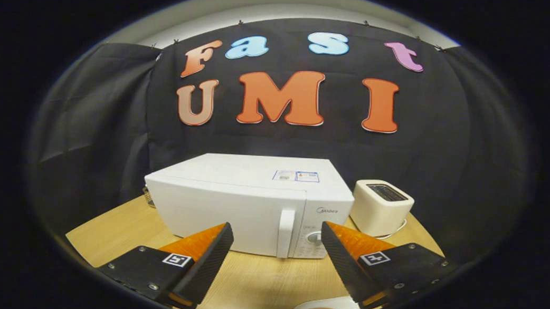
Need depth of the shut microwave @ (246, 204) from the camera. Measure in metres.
Roughly 0.282 m.

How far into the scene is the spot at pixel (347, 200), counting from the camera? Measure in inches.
Its depth is about 9.9 in.

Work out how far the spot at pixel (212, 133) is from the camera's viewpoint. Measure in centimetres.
I'd say 85.7 cm.

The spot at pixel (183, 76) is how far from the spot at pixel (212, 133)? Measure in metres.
Straight line: 0.496 m.

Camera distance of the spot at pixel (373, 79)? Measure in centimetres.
About 61.5 cm from the camera.

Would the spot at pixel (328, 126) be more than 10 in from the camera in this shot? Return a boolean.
true

